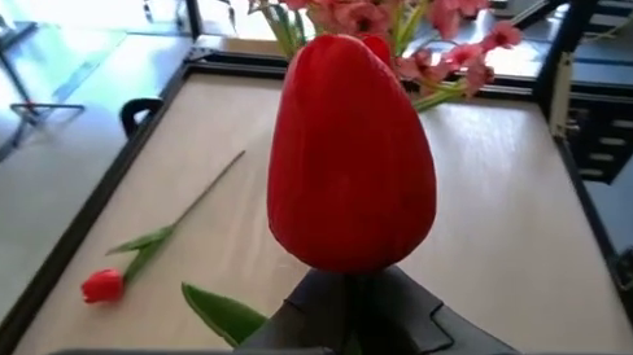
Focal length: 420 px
- Depth to the spot at (361, 64), please. Measure in centimeters.
= 8.1
- Depth-wise, the spot at (55, 17) or the spot at (12, 290): which comes first?
= spot at (12, 290)
- Looking at this photo, what's the depth of the spot at (420, 328), in centimeters?
= 6.6
- How far is the spot at (562, 214) from where the picture was taken, in centimeters?
= 60.7
- How far away does the spot at (75, 342) sit from the point where this was shot, in centimeters?
= 45.1
- I'd like the distance from the camera to the spot at (75, 127). Measure in centimeters.
= 209.9
- Based on this photo, what's the distance between the spot at (12, 290) and the spot at (420, 328), in centimeters?
= 174.2
